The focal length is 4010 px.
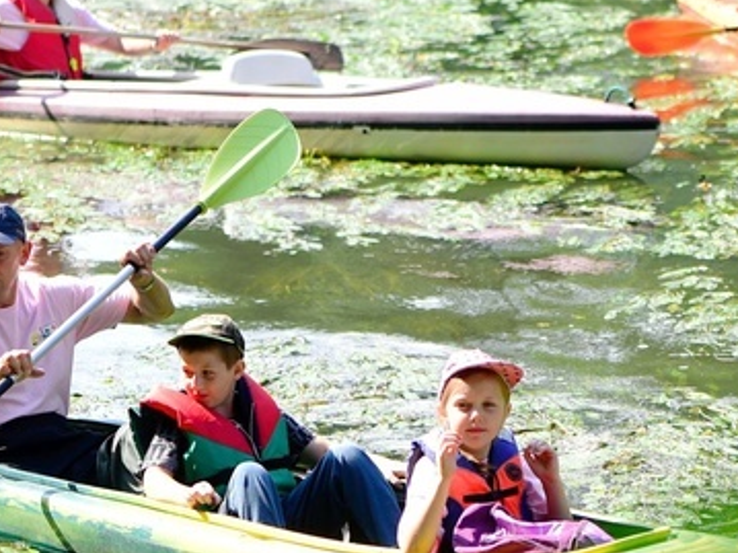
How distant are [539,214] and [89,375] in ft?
14.9

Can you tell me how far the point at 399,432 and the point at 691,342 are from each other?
6.94 ft

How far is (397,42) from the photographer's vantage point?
25.1m

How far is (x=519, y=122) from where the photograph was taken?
62.0 feet

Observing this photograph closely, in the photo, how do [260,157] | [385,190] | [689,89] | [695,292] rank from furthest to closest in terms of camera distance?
[689,89]
[385,190]
[695,292]
[260,157]

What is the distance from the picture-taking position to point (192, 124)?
63.8ft

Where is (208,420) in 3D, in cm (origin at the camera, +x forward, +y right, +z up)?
(1007, -40, -36)

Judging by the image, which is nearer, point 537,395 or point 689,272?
point 537,395

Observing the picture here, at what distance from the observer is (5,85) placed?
66.2 feet

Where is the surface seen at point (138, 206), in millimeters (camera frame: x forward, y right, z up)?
(18235, -1041, 316)

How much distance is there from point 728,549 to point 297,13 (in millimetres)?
18859

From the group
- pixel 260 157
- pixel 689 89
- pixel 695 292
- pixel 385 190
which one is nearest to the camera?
pixel 260 157

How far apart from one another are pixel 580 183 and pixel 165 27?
761 centimetres

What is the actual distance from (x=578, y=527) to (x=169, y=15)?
17.9 meters

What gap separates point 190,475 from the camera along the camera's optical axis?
10.4 m

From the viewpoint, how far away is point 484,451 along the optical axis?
9.19 m

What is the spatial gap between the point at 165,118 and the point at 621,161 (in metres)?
2.24

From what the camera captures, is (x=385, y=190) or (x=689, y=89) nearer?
(x=385, y=190)

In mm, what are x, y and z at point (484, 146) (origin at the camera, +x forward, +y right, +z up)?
(19145, 549, 618)

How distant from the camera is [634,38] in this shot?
24.5 metres

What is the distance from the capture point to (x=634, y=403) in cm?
1308

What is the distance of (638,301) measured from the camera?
50.5 ft

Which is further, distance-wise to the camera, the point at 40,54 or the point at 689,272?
the point at 40,54
